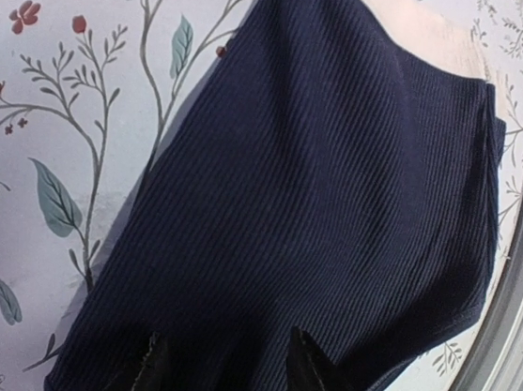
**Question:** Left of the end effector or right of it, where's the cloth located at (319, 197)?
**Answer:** Right

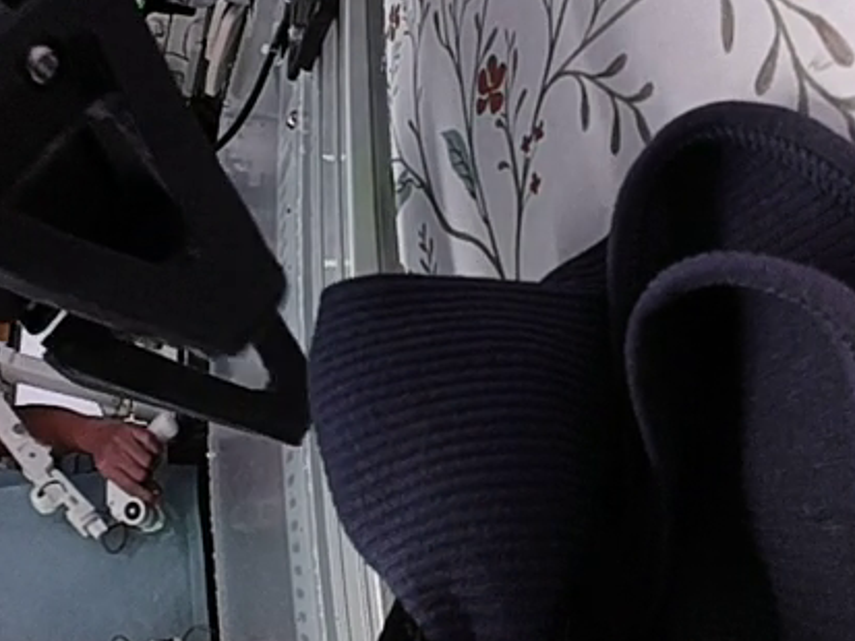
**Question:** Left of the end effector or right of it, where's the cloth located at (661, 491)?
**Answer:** Right

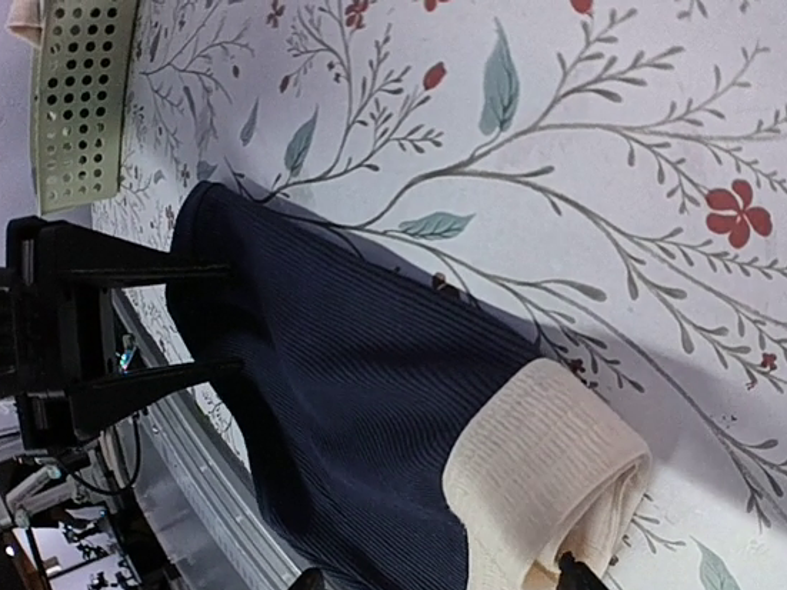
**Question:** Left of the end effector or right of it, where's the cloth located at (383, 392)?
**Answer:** Left

